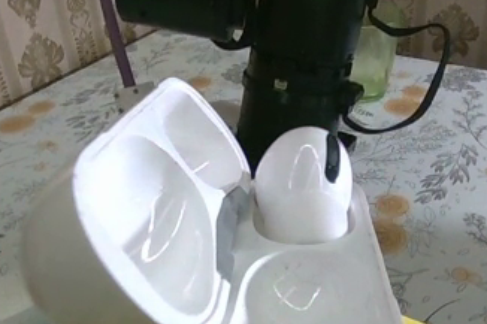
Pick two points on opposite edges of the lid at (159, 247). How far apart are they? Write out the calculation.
True span ≈ 2.5 cm
Opposite edges: (81, 154), (220, 320)
Apparent span = sqrt((220 - 81)^2 + (320 - 154)^2) = 217 px
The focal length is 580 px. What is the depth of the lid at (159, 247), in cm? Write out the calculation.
Depth = focal length * true span / apparent span = 580 * 2.5 / 217 = 6.7 cm
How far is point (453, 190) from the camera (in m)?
0.49
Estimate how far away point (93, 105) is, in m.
0.65
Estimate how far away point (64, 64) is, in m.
0.73
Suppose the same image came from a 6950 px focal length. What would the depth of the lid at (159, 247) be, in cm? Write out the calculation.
Depth = focal length * true span / apparent span = 6950 * 2.5 / 217 = 80.1 cm
